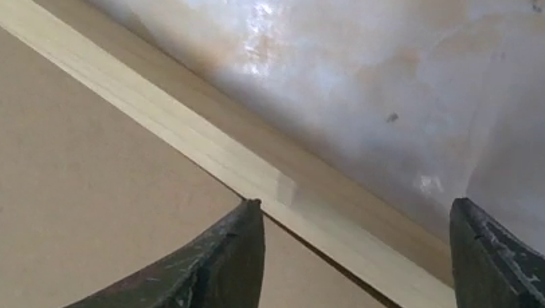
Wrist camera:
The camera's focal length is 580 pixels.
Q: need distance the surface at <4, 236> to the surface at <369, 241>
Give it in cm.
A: 15.8 centimetres
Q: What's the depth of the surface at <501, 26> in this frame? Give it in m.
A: 0.126 metres
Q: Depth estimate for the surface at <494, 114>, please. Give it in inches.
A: 5.3 inches
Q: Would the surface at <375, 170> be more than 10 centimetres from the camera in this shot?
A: yes
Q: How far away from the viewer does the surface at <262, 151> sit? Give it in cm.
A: 16.4 centimetres
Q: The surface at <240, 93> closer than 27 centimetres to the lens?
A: yes
